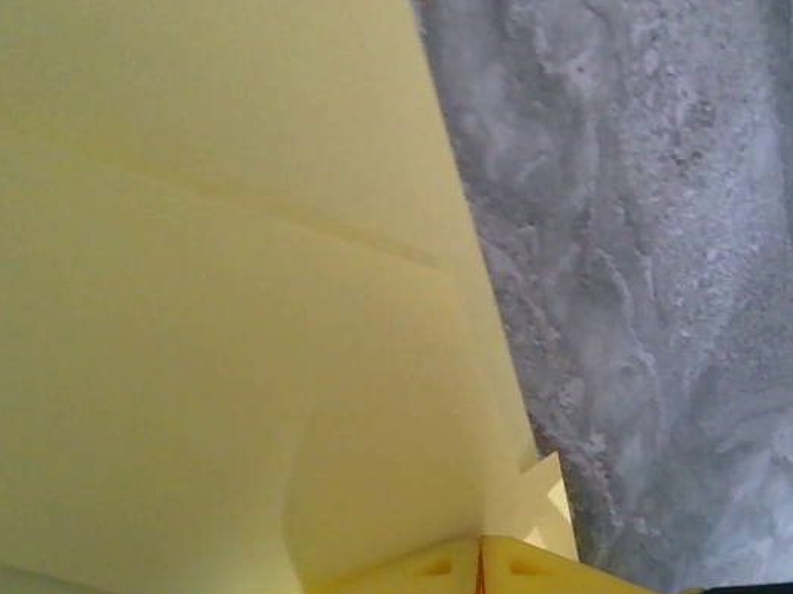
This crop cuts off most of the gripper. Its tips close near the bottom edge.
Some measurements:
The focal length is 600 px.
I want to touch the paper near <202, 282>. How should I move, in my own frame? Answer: Left: 0.029 m, up: 0.051 m and back: 0.010 m
